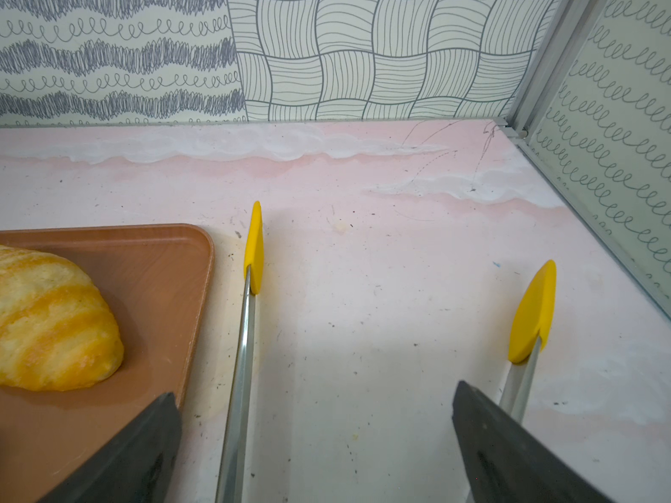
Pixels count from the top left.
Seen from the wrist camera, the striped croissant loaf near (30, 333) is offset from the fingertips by 0.15 m left.
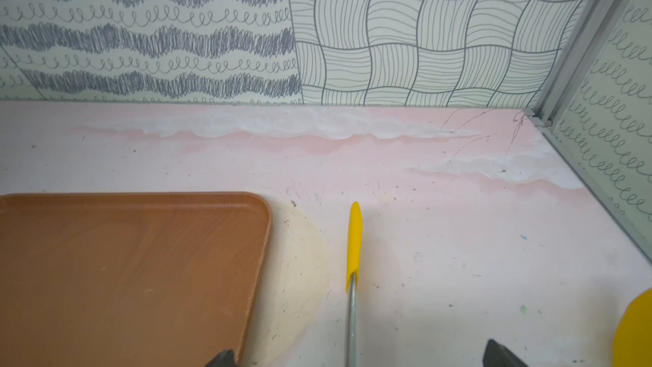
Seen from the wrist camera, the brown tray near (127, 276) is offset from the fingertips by 0.18 m left.
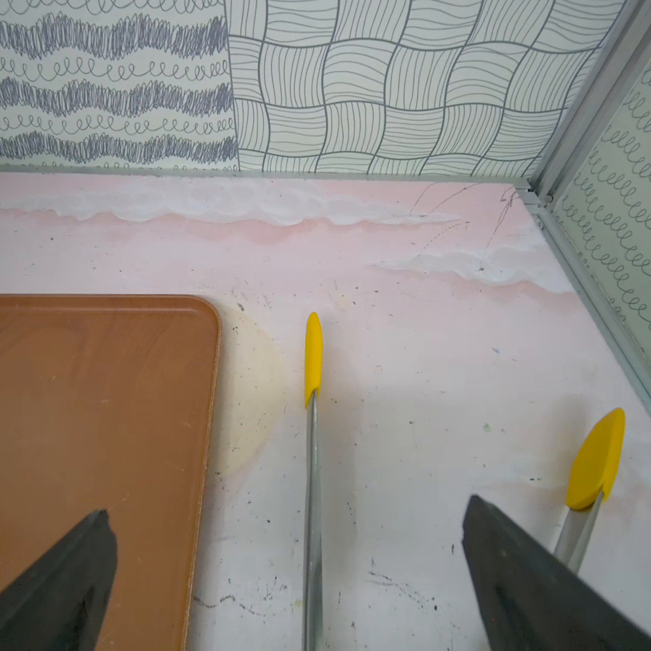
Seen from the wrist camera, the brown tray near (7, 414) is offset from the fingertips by 0.20 m left.
